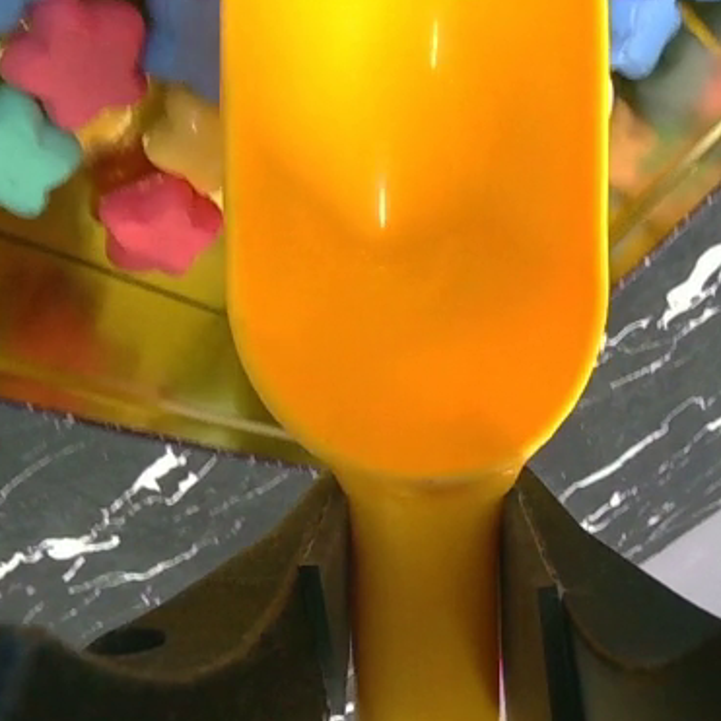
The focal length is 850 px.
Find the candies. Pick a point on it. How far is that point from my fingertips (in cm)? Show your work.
Where the fingertips would meet: at (428, 476), depth ~ 14.9 cm
Candies: at (70, 49), depth ~ 13.5 cm
Ahead = object depth - fingertip depth = 13.5 - 14.9 = -1.4 cm
Right of the fingertips ~ -5.7 cm
Down from the fingertips ~ -7.0 cm
Straight-line distance = sqrt(ahead**2 + right**2 + down**2) = sqrt((-1.4)**2 + (-5.7)**2 + (-7.0)**2) = 9.1 cm
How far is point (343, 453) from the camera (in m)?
0.124
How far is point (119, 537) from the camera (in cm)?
26.1
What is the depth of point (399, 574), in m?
0.123
